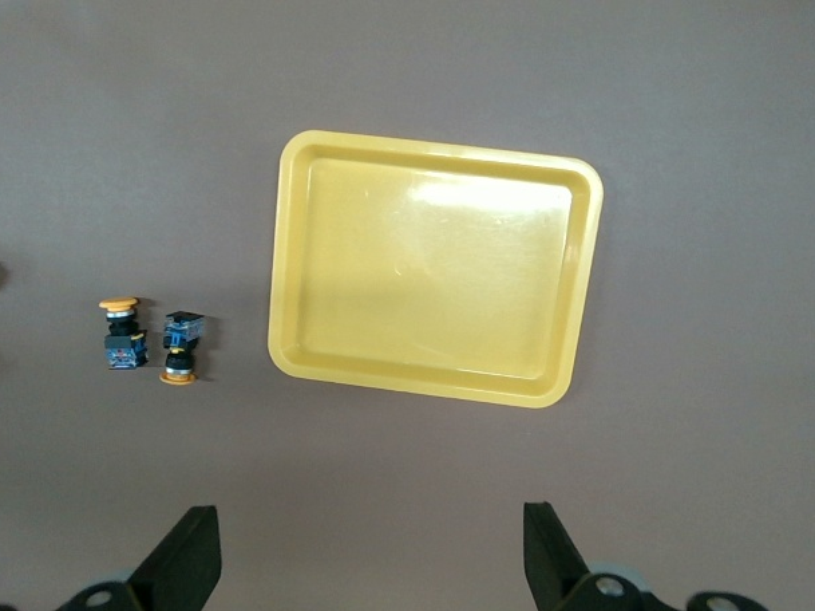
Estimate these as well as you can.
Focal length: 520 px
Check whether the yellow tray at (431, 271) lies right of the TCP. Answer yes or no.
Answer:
yes
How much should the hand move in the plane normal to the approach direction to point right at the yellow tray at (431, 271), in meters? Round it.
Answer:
Move 0.04 m right and 0.07 m up.
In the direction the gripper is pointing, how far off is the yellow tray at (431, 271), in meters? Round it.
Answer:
Roughly 0.42 m ahead of the tips.
